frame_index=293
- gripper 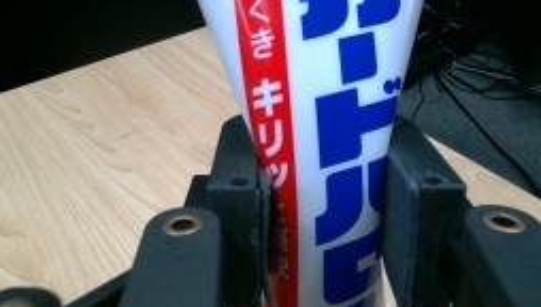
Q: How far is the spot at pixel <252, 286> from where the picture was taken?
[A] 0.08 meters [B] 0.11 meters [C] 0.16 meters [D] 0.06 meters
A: [A] 0.08 meters
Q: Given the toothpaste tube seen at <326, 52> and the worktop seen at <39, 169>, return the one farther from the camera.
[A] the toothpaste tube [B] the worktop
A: [B] the worktop
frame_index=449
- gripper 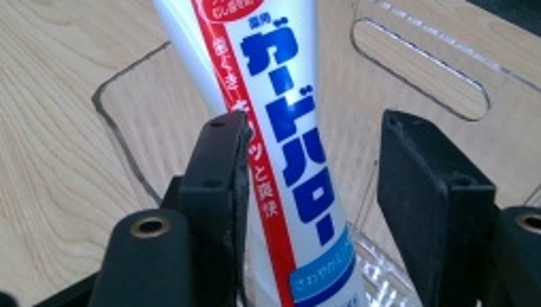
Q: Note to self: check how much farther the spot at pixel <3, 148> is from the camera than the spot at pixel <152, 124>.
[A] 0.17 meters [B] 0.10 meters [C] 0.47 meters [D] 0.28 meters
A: [B] 0.10 meters
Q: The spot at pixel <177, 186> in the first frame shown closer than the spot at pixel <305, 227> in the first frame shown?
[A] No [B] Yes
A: [A] No
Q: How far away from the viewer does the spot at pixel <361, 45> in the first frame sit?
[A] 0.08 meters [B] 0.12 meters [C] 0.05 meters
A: [A] 0.08 meters
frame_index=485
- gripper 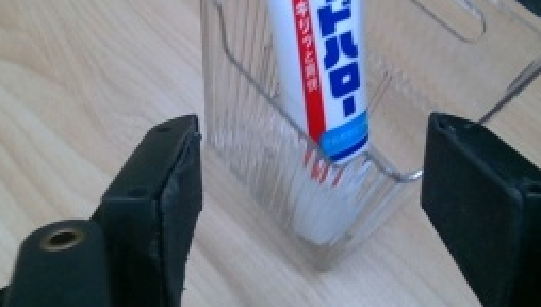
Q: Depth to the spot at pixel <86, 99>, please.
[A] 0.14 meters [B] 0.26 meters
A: [B] 0.26 meters
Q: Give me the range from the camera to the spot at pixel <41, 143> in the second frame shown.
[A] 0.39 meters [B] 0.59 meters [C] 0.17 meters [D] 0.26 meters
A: [D] 0.26 meters
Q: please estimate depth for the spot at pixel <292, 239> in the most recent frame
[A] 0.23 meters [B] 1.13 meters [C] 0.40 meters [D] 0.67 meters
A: [A] 0.23 meters
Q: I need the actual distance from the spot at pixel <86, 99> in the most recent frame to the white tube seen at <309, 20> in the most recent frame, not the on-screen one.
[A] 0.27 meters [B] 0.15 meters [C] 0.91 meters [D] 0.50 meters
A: [B] 0.15 meters
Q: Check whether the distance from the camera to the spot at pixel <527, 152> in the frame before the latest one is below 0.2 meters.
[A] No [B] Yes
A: [B] Yes
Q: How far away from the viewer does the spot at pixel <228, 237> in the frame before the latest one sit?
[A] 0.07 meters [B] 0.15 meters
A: [A] 0.07 meters
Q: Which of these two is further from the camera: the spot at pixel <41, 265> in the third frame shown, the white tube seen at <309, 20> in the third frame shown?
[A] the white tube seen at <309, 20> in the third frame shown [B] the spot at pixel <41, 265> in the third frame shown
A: [A] the white tube seen at <309, 20> in the third frame shown
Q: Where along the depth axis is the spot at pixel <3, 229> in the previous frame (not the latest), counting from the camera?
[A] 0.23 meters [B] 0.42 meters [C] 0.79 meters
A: [A] 0.23 meters
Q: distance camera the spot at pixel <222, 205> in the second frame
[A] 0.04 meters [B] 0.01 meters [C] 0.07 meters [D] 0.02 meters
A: [C] 0.07 meters
